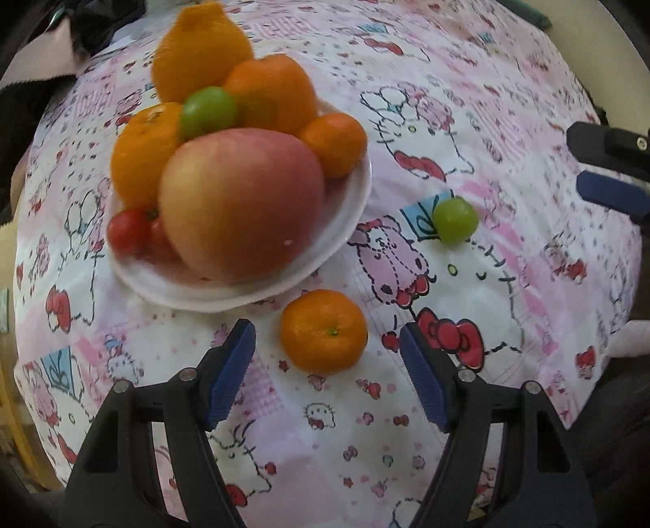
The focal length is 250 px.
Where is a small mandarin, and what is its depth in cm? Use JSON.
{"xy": [323, 331], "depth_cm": 11.1}
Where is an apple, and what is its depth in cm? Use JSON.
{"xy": [241, 202], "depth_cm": 8.4}
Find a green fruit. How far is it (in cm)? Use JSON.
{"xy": [208, 112], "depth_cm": 10.1}
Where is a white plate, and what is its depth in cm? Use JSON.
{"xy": [353, 211], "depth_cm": 14.0}
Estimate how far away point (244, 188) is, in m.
0.083
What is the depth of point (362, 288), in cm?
15.1
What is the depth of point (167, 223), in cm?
9.2
